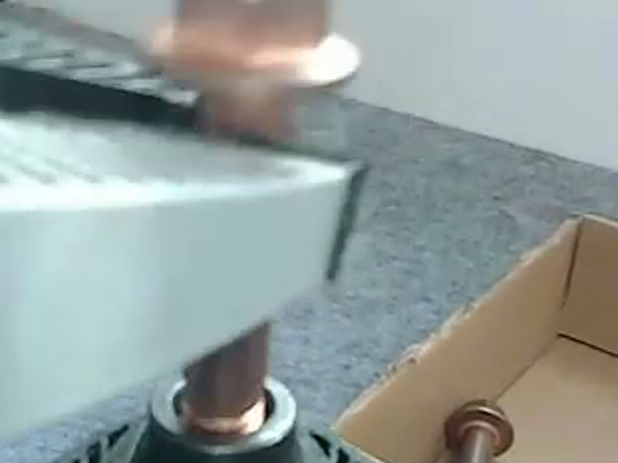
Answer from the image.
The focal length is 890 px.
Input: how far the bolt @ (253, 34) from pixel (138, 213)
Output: It comes to 1.2 inches.
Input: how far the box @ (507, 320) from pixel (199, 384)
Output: It comes to 8.4 inches.
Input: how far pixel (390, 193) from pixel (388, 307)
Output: It comes to 3.9 inches.
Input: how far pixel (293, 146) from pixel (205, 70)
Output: It comes to 0.5 inches.
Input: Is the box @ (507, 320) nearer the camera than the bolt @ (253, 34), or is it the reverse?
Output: Going with the bolt.
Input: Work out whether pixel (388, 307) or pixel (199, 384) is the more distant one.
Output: pixel (388, 307)
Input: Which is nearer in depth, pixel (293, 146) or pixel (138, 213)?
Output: That's pixel (138, 213).
